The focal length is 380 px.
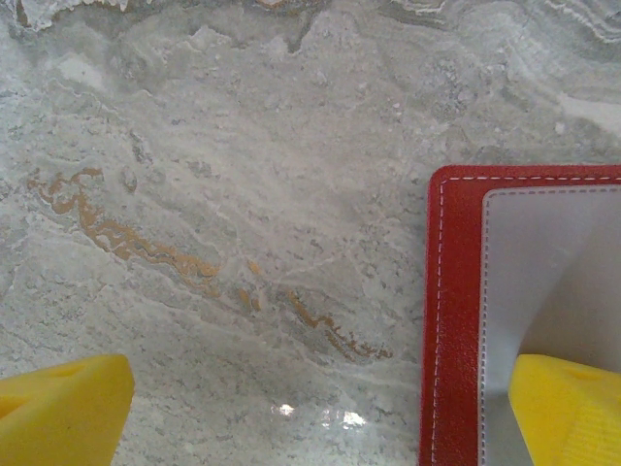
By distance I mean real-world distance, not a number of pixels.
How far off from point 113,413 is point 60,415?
0.73 inches

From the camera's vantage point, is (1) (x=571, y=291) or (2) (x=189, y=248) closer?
(1) (x=571, y=291)

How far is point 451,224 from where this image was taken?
95 mm

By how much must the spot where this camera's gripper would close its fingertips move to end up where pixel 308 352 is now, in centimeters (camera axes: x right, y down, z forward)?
(-0.3, -0.1, 1.6)

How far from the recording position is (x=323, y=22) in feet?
0.343

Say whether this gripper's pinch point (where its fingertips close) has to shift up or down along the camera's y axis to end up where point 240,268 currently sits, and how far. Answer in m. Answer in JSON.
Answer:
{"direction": "up", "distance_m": 0.025}

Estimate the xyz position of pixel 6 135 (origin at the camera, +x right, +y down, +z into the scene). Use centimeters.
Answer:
(-10.2, -3.2, 12.4)

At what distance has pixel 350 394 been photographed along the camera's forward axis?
0.350ft

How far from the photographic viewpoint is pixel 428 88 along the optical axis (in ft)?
0.329

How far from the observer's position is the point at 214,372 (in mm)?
114

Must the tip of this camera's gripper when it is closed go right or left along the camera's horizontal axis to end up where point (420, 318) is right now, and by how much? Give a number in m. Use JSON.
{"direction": "right", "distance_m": 0.027}

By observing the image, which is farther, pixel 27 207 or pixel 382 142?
pixel 27 207

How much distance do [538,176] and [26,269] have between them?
0.155 metres

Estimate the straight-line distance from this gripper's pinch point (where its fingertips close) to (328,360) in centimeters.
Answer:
1.5

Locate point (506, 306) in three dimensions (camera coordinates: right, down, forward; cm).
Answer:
(4.8, 1.8, 9.4)

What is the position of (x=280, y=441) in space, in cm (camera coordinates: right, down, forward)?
(-1.0, 6.1, 11.1)

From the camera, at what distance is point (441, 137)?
100 millimetres

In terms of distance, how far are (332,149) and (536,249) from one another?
0.189 ft

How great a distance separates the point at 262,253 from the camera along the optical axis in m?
0.110

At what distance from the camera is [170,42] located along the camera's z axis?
4.44 inches

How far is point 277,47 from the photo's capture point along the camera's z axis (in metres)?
0.107

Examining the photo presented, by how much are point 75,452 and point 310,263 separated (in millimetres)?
66

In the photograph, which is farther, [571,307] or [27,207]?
[27,207]

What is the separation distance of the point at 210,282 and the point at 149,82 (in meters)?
0.063

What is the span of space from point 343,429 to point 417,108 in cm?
9.1
